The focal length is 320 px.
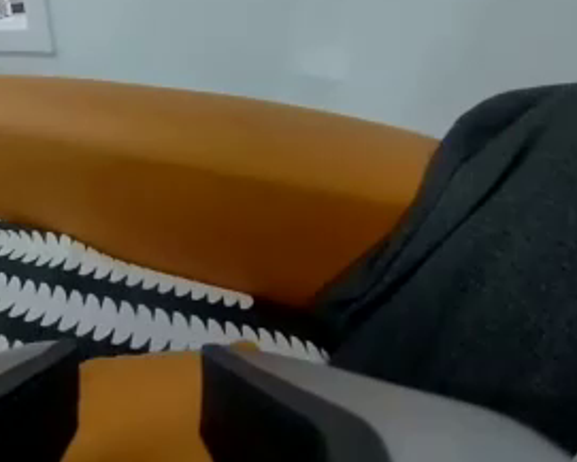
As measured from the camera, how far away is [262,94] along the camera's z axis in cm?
107.7

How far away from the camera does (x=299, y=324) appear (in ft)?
1.165

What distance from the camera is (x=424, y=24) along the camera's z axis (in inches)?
32.05

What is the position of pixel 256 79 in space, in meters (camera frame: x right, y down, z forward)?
(-0.080, -0.501, 1.035)

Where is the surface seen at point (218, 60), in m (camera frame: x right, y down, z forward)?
(-0.196, -0.557, 0.969)

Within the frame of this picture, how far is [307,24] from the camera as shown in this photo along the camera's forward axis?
893mm

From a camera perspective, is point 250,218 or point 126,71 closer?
point 250,218

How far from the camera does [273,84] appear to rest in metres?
1.049

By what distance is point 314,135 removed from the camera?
0.900ft

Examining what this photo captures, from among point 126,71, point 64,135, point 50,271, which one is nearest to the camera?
point 64,135

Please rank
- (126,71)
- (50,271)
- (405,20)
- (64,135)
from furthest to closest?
(126,71) > (405,20) > (50,271) > (64,135)

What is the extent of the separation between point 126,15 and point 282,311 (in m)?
1.019

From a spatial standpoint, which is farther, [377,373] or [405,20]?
[405,20]

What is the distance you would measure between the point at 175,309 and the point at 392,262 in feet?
0.664

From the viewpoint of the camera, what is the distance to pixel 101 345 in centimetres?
25.1

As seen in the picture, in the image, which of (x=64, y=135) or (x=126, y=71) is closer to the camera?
(x=64, y=135)

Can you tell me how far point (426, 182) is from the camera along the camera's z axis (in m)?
0.293

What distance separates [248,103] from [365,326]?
0.721 feet

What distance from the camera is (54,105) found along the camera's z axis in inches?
8.64

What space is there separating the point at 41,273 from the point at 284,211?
0.822ft

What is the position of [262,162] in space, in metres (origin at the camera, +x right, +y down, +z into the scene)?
(-0.019, -0.054, 0.263)

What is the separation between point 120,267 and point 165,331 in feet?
0.286

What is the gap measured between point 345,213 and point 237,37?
0.882 m
